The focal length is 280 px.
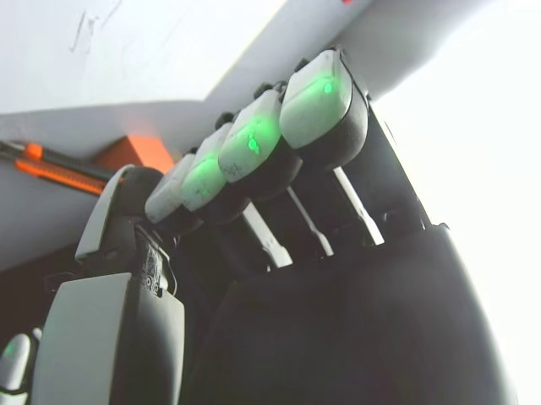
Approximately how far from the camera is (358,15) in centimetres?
35.3

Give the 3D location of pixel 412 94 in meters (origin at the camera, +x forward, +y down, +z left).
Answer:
(0.356, -0.155, -0.158)

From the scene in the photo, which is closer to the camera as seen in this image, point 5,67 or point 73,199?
point 5,67

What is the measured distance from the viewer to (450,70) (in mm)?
321

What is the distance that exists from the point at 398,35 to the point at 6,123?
1.309 feet

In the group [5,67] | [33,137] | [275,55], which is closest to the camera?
[5,67]

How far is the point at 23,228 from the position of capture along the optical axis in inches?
16.55

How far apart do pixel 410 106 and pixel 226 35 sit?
0.808 feet

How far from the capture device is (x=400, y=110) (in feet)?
1.227

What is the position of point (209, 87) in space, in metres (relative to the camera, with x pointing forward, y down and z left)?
(0.315, -0.145, 0.091)

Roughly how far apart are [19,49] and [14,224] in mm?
357

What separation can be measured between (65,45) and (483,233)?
1.553ft

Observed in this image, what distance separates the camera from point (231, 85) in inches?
13.52

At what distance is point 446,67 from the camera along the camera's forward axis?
0.322 meters

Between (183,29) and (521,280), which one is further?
(521,280)

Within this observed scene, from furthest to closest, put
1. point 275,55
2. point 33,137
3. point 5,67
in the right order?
1. point 275,55
2. point 33,137
3. point 5,67

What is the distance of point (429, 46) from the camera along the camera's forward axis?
1.055 feet

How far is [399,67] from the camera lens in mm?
351

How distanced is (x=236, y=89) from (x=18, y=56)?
234 mm

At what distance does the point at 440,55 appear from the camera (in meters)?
0.320

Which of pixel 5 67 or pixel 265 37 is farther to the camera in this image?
pixel 265 37

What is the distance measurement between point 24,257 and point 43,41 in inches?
24.25

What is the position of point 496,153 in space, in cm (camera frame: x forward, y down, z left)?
(33.3, -7.4, -25.0)
